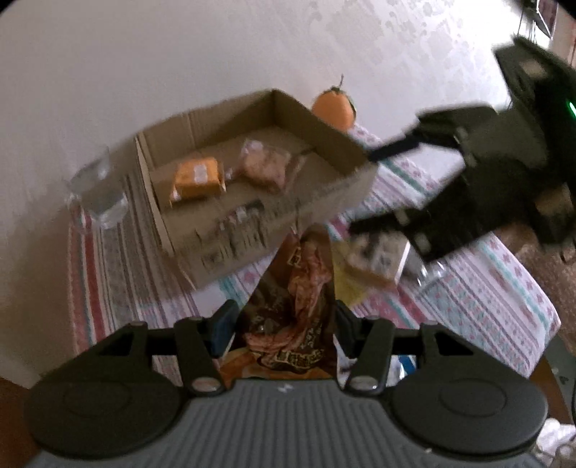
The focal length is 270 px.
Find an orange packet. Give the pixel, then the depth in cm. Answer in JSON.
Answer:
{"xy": [196, 178], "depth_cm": 31.0}

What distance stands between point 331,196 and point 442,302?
0.175 metres

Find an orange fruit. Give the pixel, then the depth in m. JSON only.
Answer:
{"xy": [333, 108], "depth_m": 0.421}

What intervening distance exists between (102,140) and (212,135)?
0.186 meters

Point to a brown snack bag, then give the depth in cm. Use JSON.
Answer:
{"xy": [293, 302], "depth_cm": 14.7}

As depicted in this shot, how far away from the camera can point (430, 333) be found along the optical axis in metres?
0.078

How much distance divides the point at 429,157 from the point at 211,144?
890 millimetres

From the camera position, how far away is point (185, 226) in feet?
1.014

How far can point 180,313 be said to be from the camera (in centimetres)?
25.8

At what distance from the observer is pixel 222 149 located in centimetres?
41.6

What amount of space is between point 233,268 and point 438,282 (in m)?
0.234

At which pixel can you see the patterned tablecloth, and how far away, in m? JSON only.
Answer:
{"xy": [479, 288], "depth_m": 0.267}

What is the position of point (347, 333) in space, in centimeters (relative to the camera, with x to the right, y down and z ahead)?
(2.8, 4.0, 11.0)

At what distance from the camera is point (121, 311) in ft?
0.834

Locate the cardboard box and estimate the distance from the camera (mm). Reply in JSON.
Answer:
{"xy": [252, 230], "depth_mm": 250}

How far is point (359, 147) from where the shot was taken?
31.1cm

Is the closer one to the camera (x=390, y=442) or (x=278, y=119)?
(x=390, y=442)

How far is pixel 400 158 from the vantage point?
422 mm

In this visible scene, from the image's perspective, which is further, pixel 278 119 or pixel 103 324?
pixel 278 119

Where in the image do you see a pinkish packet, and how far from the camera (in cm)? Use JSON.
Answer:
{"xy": [265, 166], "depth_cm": 34.1}

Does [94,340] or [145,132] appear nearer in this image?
[94,340]

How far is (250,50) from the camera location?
35.0cm

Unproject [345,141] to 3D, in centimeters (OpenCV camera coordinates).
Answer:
(8.0, -13.2, 32.8)
